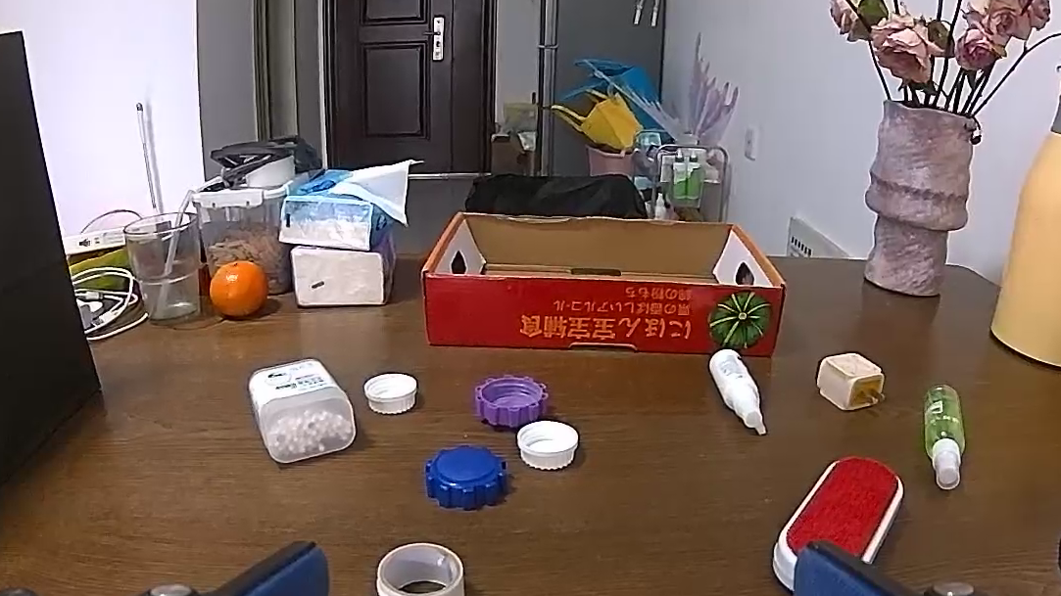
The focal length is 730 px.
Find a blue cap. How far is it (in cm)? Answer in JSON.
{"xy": [466, 477], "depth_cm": 45.8}
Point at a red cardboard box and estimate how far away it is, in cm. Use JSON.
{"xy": [499, 283], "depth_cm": 64.3}
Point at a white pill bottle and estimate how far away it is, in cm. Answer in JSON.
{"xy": [303, 415], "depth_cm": 48.8}
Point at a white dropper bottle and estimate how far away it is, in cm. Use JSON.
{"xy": [739, 392], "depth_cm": 56.3}
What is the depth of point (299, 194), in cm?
71.7
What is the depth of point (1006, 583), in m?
0.385
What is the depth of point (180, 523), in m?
0.421
